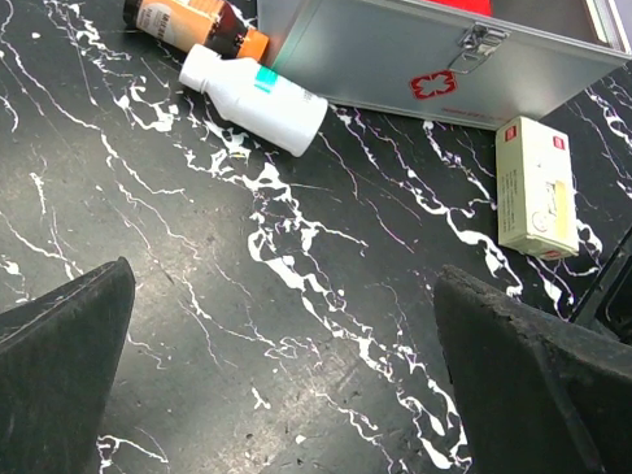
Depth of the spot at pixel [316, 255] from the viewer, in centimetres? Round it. 36cm.
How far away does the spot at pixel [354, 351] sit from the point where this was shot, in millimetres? Somewhere near 348mm.
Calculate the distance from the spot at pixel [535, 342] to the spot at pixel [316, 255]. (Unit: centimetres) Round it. Approximately 27cm.
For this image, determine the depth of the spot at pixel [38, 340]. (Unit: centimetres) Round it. It's 9cm away.
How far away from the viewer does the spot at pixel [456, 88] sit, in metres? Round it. Approximately 0.40m.
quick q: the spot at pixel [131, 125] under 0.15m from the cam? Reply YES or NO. NO
